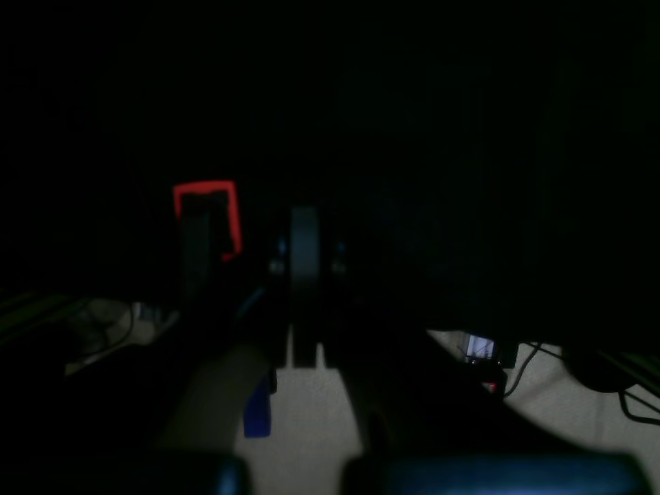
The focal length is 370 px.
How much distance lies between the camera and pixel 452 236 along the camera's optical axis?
178 mm

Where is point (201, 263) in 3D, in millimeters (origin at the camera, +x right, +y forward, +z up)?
(-50, 142, -6)

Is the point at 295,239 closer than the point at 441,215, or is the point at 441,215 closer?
the point at 295,239

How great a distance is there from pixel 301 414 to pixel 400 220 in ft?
2.818

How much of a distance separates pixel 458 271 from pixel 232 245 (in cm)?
10.6

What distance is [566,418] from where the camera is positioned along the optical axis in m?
0.889

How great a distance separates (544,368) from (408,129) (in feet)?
3.044

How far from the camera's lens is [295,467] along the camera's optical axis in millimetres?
930

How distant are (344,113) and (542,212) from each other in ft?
0.327

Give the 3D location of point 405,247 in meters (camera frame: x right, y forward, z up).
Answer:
(0.035, 0.179, 0.000)

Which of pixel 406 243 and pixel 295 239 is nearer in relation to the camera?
pixel 295 239

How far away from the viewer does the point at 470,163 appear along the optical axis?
17.2cm

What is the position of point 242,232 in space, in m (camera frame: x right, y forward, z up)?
(-0.043, 0.178, 0.007)

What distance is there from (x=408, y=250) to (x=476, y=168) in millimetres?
47

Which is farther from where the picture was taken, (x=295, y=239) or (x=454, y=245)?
(x=454, y=245)

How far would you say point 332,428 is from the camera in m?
0.920

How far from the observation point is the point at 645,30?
6.39 inches

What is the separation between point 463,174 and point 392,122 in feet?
0.129

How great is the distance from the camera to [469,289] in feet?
0.597

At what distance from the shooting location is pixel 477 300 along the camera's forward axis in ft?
0.599

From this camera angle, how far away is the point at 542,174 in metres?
0.173
